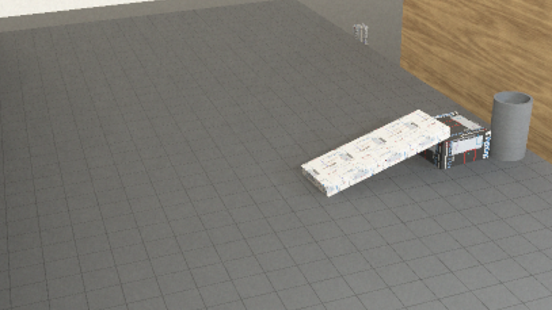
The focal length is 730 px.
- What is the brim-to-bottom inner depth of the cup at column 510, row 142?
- ~7.8 centimetres.
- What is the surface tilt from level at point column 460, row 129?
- ~0°.
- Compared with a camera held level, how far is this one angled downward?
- ~25°.
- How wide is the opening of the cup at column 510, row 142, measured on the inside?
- ~4.4 centimetres.
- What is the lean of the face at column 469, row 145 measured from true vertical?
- ~0°.
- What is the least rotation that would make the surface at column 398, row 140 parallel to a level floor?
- ~13°.
